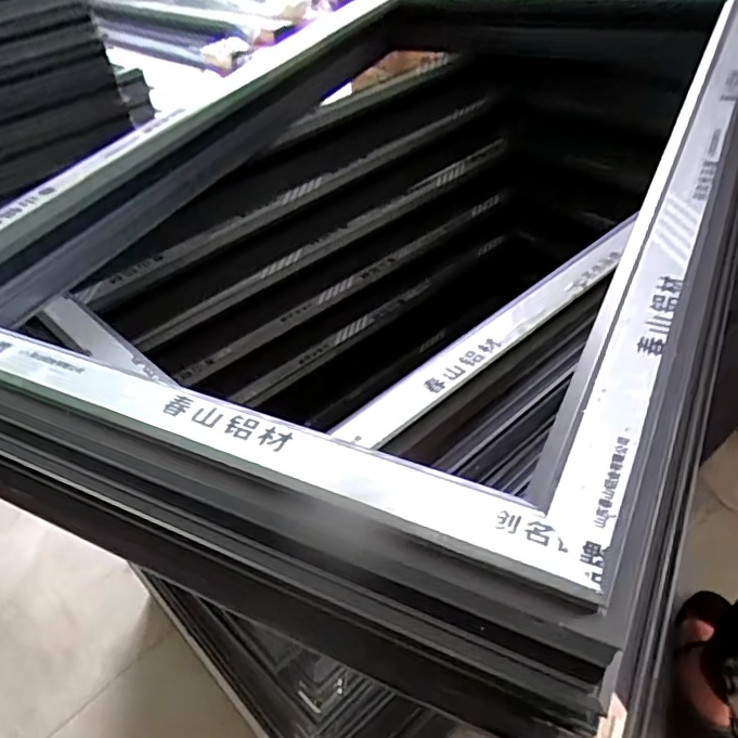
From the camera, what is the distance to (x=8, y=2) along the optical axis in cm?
151.5

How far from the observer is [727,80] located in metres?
0.560

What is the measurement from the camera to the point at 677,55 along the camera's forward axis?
2.968 ft

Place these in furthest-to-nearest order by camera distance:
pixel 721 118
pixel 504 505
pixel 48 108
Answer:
pixel 48 108
pixel 721 118
pixel 504 505

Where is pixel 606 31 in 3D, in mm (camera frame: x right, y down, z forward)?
(305, -431, 875)

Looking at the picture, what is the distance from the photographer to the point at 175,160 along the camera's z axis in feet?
2.094

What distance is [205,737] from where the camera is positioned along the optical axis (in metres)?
0.796

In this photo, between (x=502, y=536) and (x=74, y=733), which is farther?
(x=74, y=733)

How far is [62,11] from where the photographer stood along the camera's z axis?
5.042 feet

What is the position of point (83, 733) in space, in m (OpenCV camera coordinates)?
(-0.413, 0.526, 0.809)

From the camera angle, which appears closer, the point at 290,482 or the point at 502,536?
the point at 502,536

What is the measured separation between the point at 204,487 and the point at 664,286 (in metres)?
0.263

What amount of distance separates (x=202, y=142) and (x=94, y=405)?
17.80 inches

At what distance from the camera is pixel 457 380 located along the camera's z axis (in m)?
0.415

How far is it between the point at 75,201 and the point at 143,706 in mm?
703

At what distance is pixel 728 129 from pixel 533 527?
39.8 cm

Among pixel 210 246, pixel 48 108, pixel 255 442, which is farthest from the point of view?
pixel 48 108

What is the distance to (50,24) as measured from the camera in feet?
5.101

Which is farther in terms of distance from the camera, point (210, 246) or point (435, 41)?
point (435, 41)

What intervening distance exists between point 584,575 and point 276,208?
67.7 centimetres

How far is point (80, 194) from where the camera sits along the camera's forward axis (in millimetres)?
525

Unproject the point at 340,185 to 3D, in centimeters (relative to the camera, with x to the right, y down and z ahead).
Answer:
(-4.2, -24.4, 87.0)

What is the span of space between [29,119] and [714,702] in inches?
76.53
